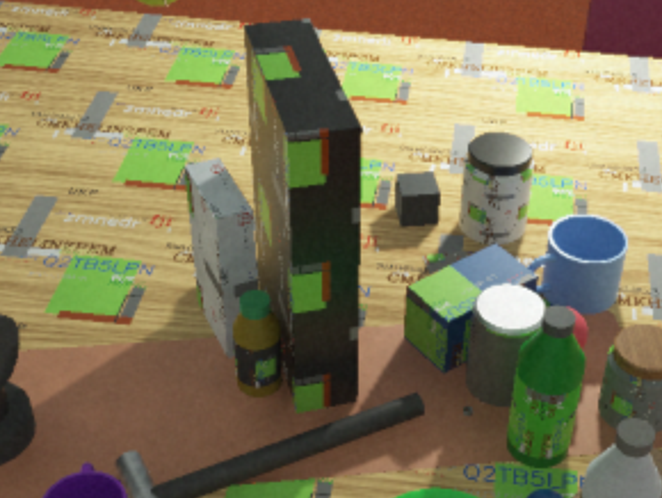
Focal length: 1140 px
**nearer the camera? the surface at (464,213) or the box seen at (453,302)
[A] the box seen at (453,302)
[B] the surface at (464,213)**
A

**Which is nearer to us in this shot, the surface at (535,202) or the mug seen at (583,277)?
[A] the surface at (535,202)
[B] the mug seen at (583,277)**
B

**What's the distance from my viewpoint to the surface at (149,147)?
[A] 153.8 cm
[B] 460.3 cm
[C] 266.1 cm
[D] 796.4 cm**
A

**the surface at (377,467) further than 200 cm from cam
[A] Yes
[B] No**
B

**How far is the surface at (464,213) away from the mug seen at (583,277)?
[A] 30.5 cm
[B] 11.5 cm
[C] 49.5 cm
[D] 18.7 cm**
D

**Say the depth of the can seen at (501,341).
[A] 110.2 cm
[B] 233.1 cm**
A

